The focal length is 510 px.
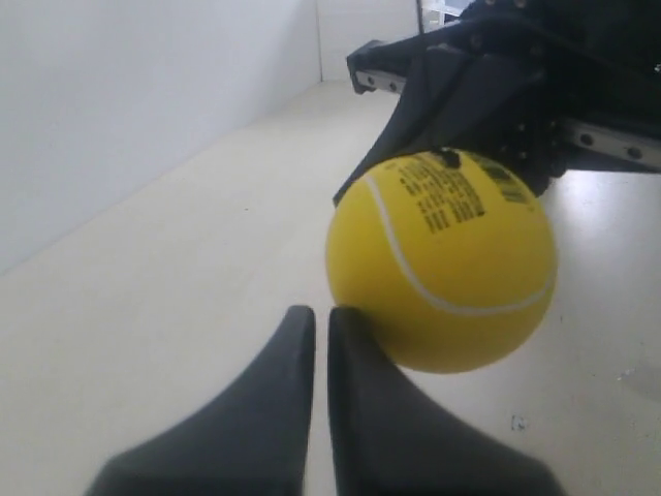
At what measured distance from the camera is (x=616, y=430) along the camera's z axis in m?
0.285

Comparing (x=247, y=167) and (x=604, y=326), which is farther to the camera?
(x=247, y=167)

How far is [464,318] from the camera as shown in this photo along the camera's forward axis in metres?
0.112

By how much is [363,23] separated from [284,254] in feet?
2.651

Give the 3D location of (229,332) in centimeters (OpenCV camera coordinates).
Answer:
(-7.5, 8.2, 38.8)

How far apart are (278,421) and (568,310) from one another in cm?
36.4

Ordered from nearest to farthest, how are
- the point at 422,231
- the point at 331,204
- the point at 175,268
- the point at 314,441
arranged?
1. the point at 422,231
2. the point at 314,441
3. the point at 175,268
4. the point at 331,204

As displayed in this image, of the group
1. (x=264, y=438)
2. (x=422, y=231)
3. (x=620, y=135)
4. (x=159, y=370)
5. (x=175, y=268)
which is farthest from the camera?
(x=175, y=268)

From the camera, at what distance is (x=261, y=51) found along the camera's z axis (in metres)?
0.906

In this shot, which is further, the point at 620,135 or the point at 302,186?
the point at 302,186

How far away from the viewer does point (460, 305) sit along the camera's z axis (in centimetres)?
11.2

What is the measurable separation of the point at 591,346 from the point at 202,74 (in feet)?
2.035

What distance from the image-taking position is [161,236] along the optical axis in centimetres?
53.9

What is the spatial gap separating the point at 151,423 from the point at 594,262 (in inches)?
14.31

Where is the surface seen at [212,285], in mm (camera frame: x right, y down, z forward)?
(-102, 53, 447)

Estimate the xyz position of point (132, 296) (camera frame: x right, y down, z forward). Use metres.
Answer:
(-0.170, 0.062, 0.443)

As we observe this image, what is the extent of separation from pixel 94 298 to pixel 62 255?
102 mm

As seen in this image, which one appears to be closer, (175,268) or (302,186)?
(175,268)

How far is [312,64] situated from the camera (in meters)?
1.124

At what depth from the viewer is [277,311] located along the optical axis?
0.406m

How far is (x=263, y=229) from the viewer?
0.532 m

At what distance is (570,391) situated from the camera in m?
0.312

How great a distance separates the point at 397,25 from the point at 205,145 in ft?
1.891
